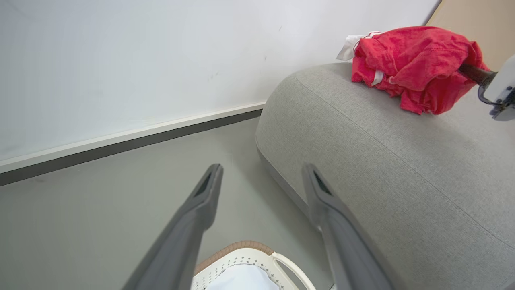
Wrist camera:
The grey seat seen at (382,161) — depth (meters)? 0.335 meters
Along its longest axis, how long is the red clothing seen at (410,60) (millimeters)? 214 millimeters
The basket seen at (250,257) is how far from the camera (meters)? 0.361 meters
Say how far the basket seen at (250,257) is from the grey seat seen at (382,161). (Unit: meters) 0.293 meters
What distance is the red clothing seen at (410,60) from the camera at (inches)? 13.3 inches
